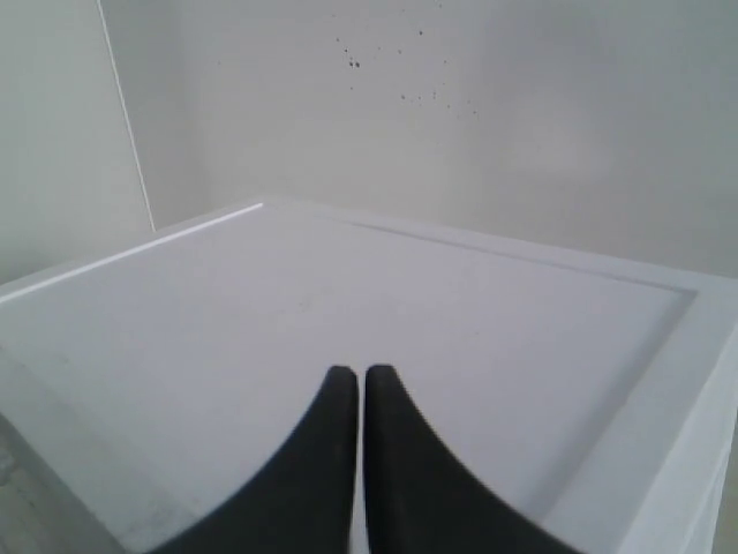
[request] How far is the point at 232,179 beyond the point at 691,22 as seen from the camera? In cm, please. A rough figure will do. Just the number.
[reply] 40
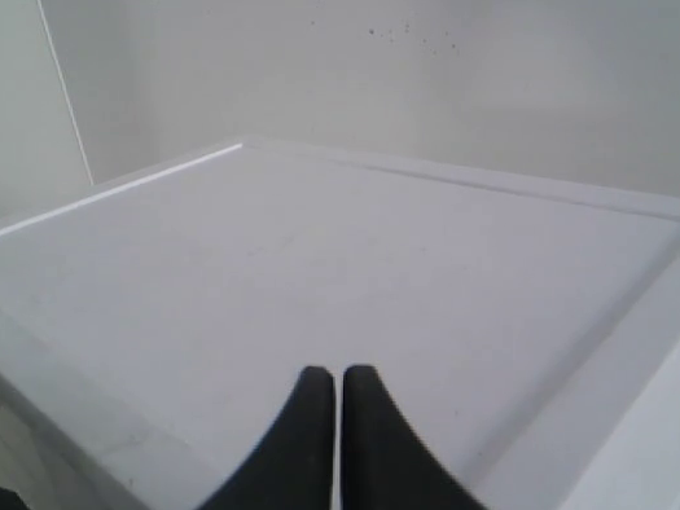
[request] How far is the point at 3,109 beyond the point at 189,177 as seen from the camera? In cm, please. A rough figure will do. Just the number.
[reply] 50
